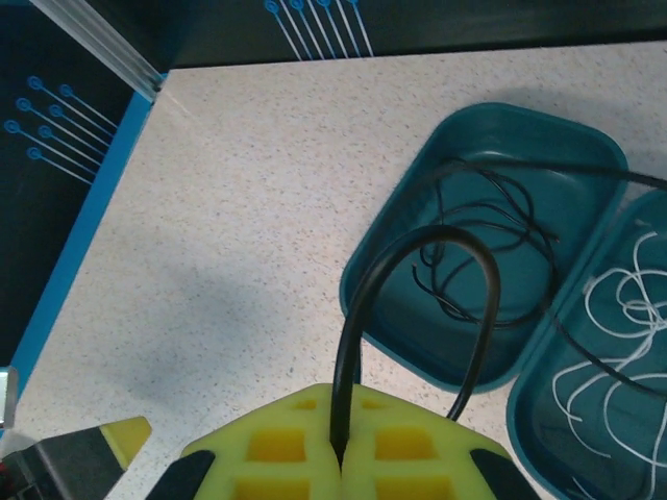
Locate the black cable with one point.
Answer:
(420, 279)

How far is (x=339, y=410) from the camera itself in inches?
2.74

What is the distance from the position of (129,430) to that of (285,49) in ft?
1.659

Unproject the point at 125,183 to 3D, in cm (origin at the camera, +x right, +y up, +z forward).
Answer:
(-32.6, 11.0, 63.1)

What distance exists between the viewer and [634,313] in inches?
12.85

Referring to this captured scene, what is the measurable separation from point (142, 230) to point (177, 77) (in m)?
0.277

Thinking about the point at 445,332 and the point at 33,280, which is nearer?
the point at 445,332

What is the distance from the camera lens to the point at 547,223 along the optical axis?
0.376 metres

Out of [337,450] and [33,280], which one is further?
[33,280]

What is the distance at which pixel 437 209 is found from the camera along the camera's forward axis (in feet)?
1.373

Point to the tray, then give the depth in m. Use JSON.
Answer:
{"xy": [386, 313], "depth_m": 0.404}

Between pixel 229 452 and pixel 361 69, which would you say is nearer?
pixel 229 452

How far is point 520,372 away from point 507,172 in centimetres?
20.8

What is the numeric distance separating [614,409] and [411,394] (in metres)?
0.159

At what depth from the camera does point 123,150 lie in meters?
0.679

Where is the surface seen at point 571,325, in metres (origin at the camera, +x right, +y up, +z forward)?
(0.196, -0.059, 0.336)

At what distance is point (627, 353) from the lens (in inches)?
12.58

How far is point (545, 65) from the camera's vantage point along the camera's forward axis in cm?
43.4

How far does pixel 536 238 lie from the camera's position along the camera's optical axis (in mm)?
375
